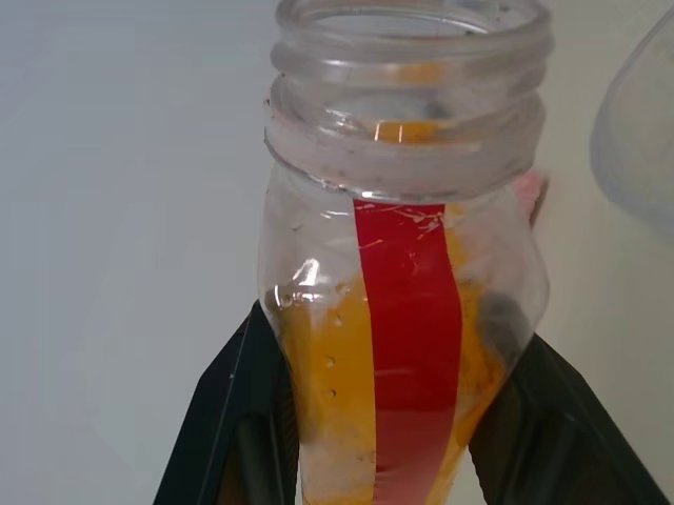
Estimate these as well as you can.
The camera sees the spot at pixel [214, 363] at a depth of 6.8 centimeters.
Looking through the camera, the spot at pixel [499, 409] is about 6.7 centimeters away.
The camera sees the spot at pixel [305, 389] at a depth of 6.6 centimeters.
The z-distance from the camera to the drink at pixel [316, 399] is 6.6 centimeters.
